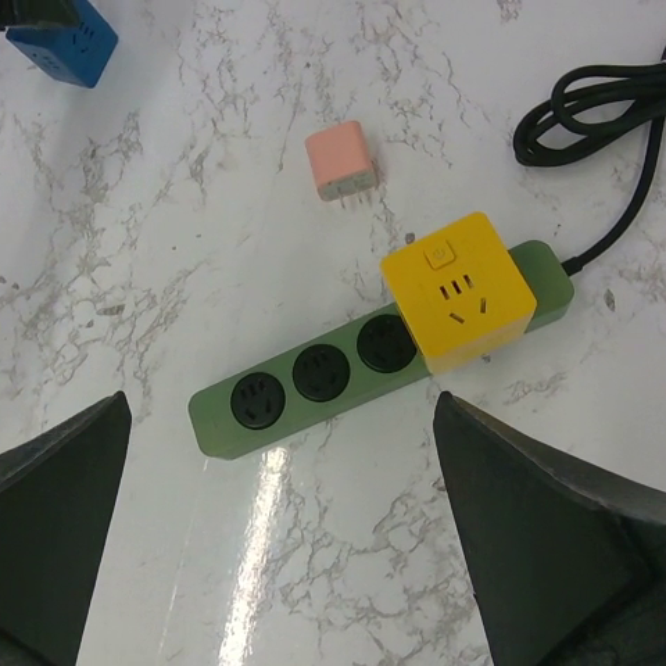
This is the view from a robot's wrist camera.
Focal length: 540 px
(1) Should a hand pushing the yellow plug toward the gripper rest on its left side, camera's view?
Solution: no
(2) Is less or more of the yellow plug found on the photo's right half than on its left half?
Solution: more
